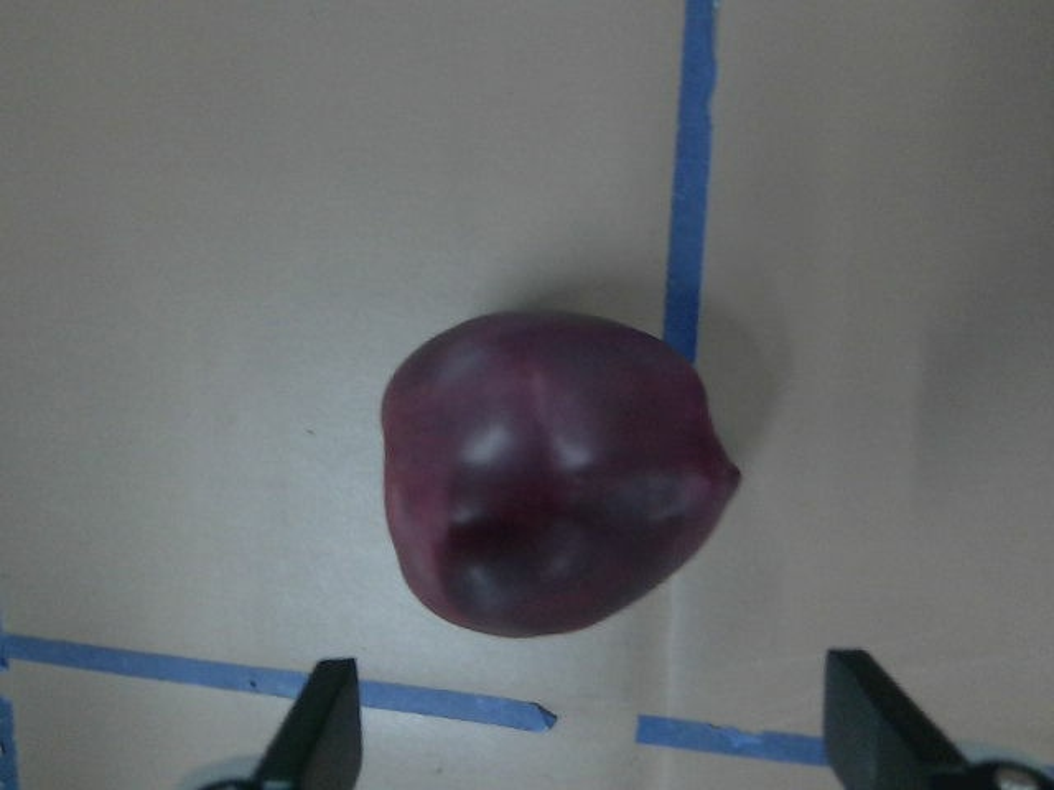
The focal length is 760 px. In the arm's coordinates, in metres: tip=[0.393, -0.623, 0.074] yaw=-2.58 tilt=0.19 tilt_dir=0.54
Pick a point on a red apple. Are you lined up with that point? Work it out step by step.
Red apple: at (557, 468)
Where the gripper would land: (600, 630)
Error right in the picture ≈ -0.007 m
Error up in the picture ≈ 0.041 m
Picture right, in the arm's axes = (cos(yaw), sin(yaw)) = (cos(-2.58), sin(-2.58)) = (-0.846, -0.533)
Picture up, in the arm's axes = (-sin(yaw), cos(yaw)) = (0.533, -0.846)
Move = error right * picture right + error up * picture up = -0.007 * (-0.846, -0.533) + 0.041 * (0.533, -0.846) = (0.028, -0.031) m
New position = tip + move = (0.393, -0.623) + (0.028, -0.031) = (0.421, -0.654) m
Distance to move = sqrt(0.028^2 + (-0.031)^2) = 0.042 m
Lined up (within 0.02 m)? 0.042 >= 0.02, so no
